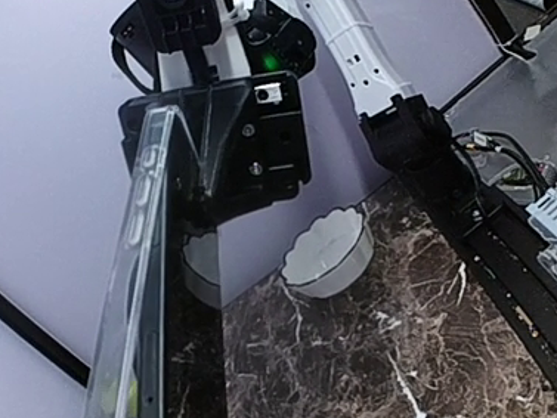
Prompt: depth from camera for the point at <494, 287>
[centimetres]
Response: about 47 cm

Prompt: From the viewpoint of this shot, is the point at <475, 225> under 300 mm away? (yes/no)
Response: no

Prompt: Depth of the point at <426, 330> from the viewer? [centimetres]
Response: about 49 cm

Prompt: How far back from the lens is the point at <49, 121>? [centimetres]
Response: about 77 cm

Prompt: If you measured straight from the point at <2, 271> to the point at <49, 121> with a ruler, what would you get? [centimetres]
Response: about 33 cm

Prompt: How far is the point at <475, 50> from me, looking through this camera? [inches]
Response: about 30 in

